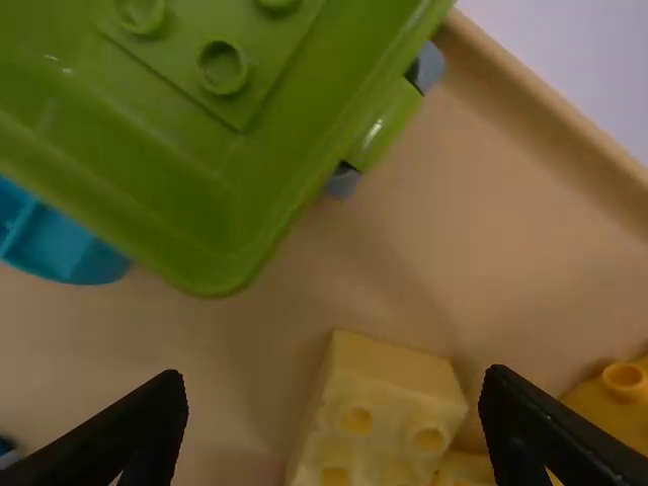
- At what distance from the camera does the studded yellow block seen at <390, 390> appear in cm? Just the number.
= 8.8
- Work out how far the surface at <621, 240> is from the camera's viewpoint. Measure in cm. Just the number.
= 9.5
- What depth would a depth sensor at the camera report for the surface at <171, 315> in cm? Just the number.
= 10.8
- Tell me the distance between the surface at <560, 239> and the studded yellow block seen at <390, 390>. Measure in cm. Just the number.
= 5.5
